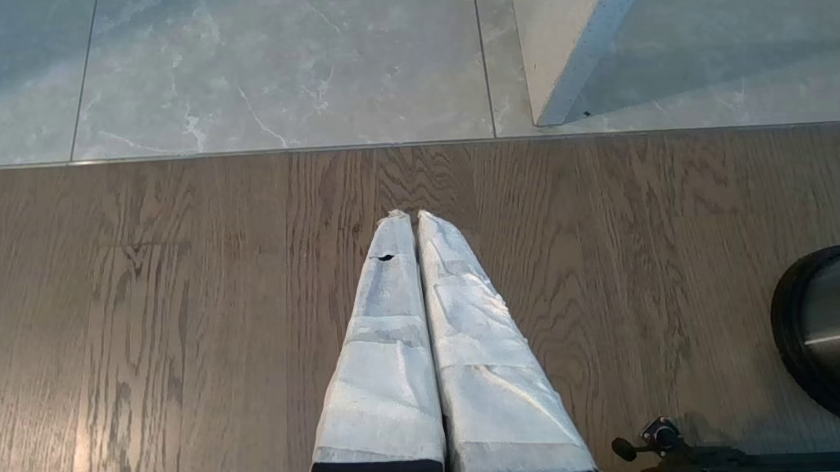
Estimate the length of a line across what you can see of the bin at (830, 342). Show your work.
Physical span ≈ 20.9 cm
Endpoints: (830, 247), (830, 411)
Span in pixels = 411 − 247 = 164 px
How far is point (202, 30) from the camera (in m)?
0.842
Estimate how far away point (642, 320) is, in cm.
68.2
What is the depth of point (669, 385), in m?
0.656
